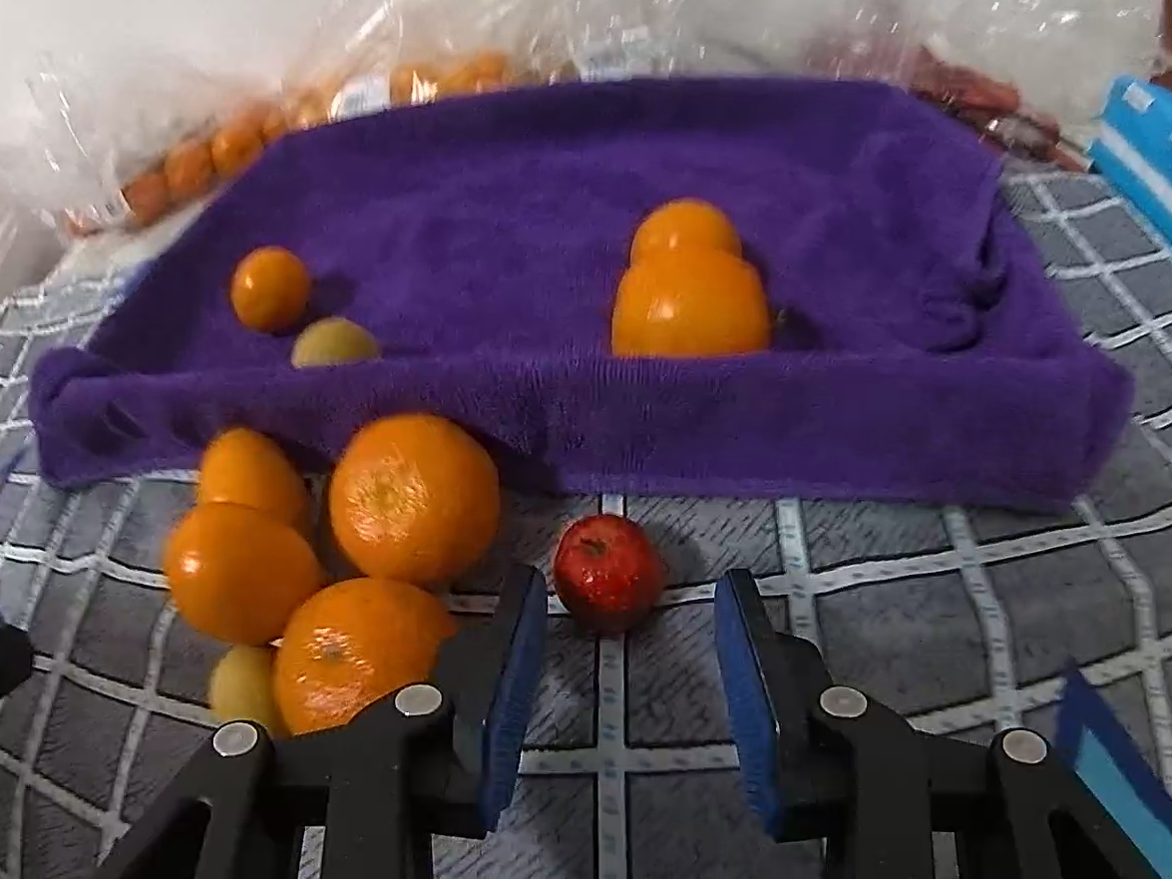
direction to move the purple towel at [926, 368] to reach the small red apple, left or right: left
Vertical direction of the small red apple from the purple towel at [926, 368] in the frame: down
